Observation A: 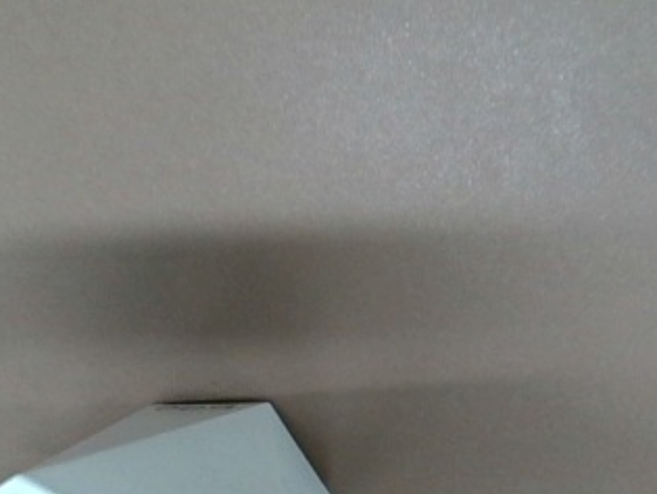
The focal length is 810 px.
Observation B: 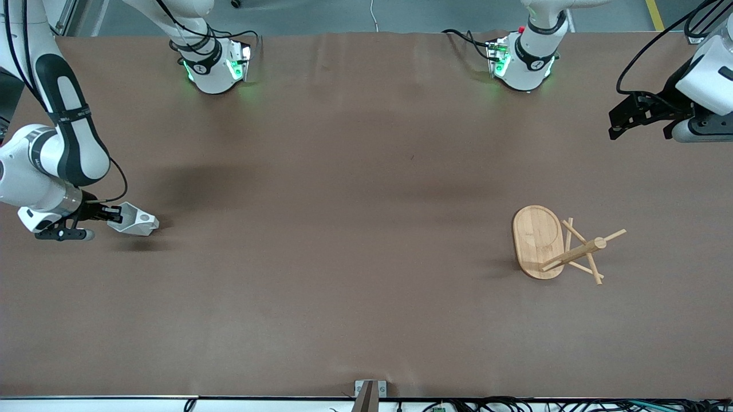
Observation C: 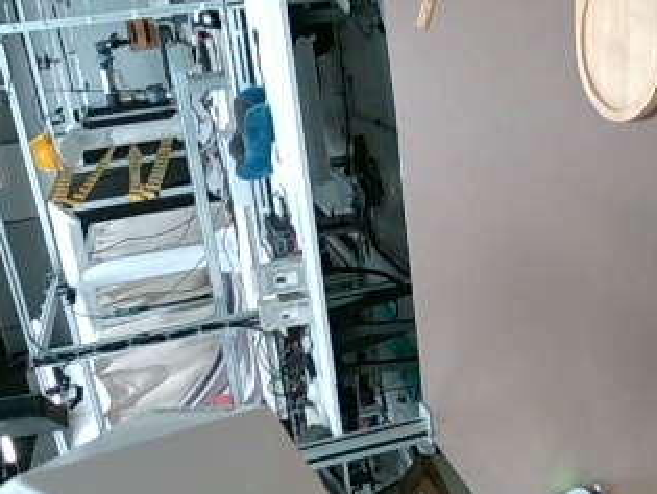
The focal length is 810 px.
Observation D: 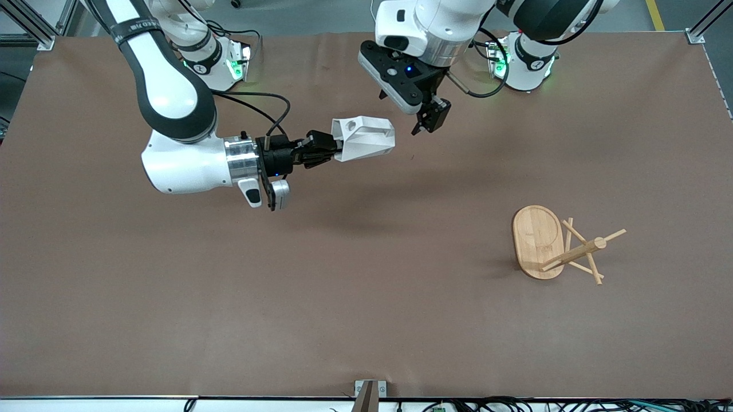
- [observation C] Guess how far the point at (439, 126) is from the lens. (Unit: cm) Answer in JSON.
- {"answer_cm": 122.2}
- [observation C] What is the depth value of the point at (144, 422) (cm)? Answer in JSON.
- {"answer_cm": 19.0}
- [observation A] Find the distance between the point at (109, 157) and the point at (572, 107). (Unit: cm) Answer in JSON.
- {"answer_cm": 11.4}
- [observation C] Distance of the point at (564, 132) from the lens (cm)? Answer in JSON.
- {"answer_cm": 84.9}
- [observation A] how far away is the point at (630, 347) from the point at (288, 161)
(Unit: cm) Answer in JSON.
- {"answer_cm": 9.8}
